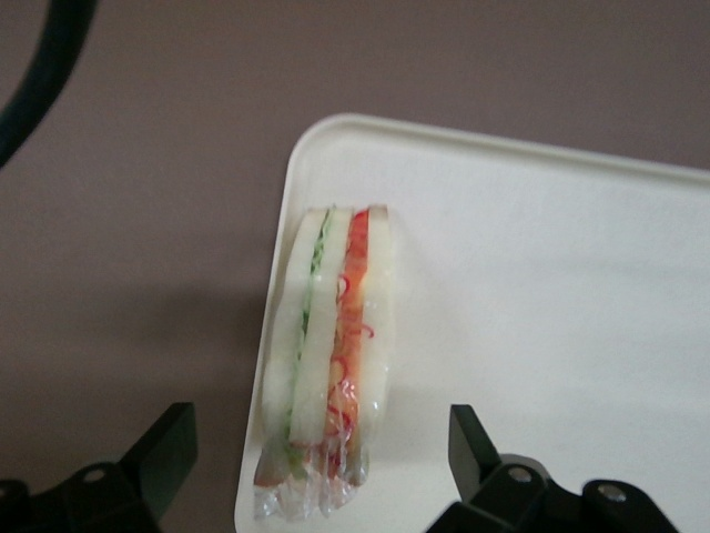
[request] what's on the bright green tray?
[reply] the tray is white, not green; it holds a sandwich
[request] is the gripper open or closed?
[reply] the gripper is open, with its two black fingers spread apart.
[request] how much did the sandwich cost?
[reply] can't tell from the photo
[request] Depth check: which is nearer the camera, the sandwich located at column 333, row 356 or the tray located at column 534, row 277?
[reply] sandwich
